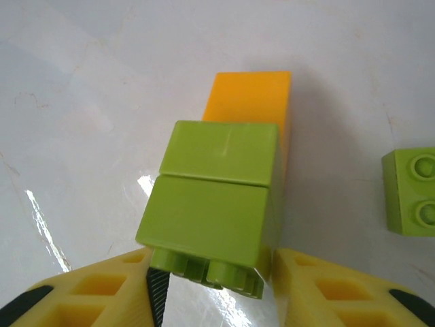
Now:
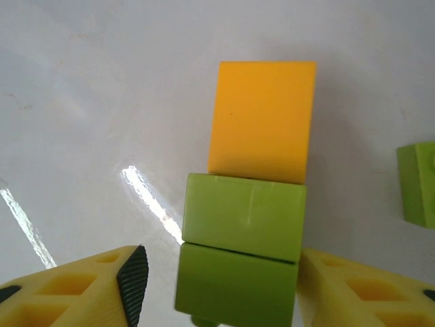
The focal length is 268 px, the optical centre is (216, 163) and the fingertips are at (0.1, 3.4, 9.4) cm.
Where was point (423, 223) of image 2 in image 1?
[401, 231]
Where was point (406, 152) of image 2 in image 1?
[388, 159]
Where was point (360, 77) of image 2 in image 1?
[349, 86]
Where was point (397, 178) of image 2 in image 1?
[382, 187]
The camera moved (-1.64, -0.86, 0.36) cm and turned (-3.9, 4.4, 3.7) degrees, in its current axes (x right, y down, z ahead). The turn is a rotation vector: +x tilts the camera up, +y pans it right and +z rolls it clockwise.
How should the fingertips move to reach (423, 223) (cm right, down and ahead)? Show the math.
In image 1: (401, 231)
Lens distortion: small
With the camera's turn undone = (401, 231) rotated by (3.9, -4.4, -3.7) degrees = (373, 198)
Disparity in x = 373 - 423 = -50 px
Pixels from centre = 373 - 216 = 157 px
Depth = (focal length * move right - pixels from centre * move ahead) / disparity = (268 * (-1.64) - 157 * 0.36) / (-50) = (-439.52 - 56.52) / (-50) = -496.04 / (-50) = 9.9 cm
Right of the camera ~ 7.8 cm
Down from the camera ~ 2.3 cm
From the fingertips = (right, down, depth) - fingertips = (7.8, 2.3, 9.9) - (0.1, 3.4, 9.4) = (7.7, -1.1, 0.5) cm
Between the fingers? no
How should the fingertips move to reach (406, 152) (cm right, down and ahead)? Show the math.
In image 1: (388, 159)
Lens distortion: small
With the camera's turn undone = (388, 159) rotated by (3.9, -4.4, -3.7) degrees = (360, 131)
Disparity in x = 360 - 406 = -46 px
Pixels from centre = 360 - 216 = 144 px
Depth = (focal length * move right - pixels from centre * move ahead) / disparity = (268 * (-1.64) - 144 * 0.36) / (-46) = (-439.52 - 51.84) / (-46) = -491.36 / (-46) = 10.7 cm
Right of the camera = (x - centre x) * depth / focal length = (406 - 216) * 10.7 / 268 = 7.6 cm
Down from the camera = (y - centre y) * depth / focal length = (152 - 163) * 10.7 / 268 = -0.4 cm
From the fingertips = (right, down, depth) - fingertips = (7.6, -0.4, 10.7) - (0.1, 3.4, 9.4) = (7.5, -3.8, 1.3) cm
Between the fingers? no
